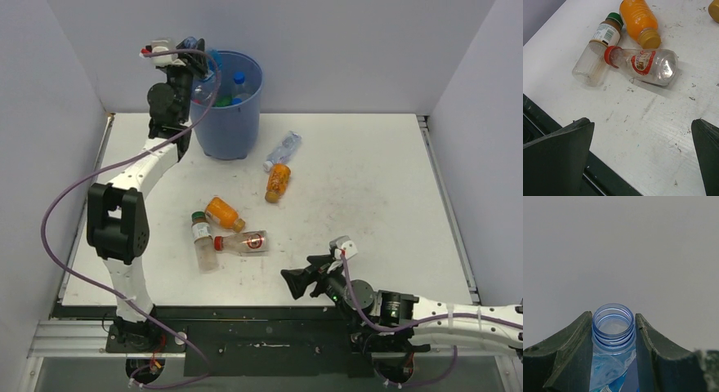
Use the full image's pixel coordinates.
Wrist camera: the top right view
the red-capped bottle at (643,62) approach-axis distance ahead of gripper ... 5in
